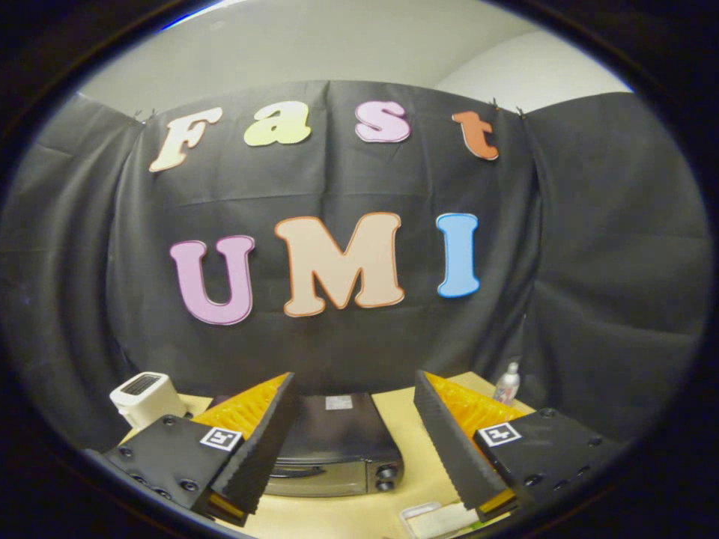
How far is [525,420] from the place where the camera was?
5.9cm

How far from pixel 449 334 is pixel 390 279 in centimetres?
31.8

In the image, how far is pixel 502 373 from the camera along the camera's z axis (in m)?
0.820

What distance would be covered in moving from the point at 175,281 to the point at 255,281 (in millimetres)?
301

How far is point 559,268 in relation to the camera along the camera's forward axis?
71.7 cm

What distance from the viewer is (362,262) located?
71.7 cm

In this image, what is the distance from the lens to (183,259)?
64.7cm

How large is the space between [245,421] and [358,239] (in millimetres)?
660

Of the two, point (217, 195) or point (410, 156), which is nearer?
point (217, 195)

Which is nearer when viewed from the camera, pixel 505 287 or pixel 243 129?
pixel 243 129

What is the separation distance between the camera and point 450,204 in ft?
2.530

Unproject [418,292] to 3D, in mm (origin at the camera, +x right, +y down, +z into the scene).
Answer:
(186, 82, 758)

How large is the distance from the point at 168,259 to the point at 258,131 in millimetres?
583

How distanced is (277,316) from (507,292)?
82.7cm

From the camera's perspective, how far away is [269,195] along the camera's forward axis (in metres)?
0.679

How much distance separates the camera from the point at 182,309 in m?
0.649

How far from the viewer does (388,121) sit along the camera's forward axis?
736 mm

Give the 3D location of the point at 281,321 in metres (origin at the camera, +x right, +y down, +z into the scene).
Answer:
(-0.233, 0.178, 0.697)

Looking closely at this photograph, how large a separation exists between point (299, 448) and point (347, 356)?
46.8cm

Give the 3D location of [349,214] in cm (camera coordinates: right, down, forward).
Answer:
(-3.0, -18.8, 71.4)

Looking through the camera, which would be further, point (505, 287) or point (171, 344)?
point (505, 287)
